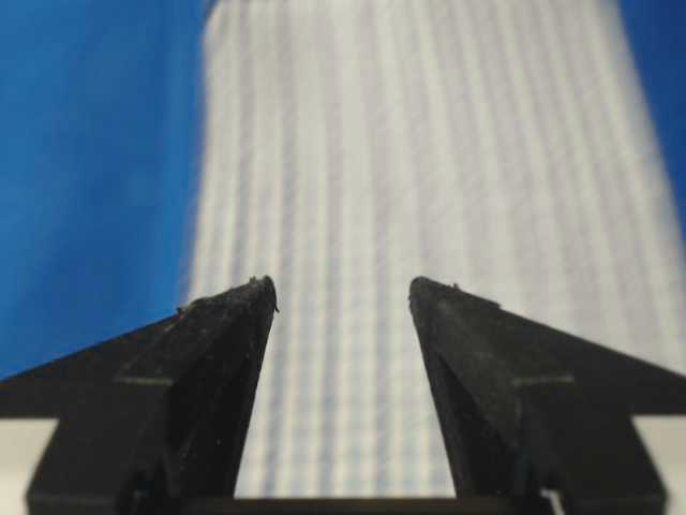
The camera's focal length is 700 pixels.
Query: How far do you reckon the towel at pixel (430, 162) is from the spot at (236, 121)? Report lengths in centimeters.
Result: 13.1 cm
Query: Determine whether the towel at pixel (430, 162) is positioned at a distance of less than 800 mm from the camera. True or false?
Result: true
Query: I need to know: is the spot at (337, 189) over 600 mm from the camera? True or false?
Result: false
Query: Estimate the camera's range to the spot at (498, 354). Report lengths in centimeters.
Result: 9.8 cm
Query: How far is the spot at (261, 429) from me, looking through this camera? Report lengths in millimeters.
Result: 361 mm
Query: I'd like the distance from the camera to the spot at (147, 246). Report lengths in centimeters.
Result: 41.7 cm
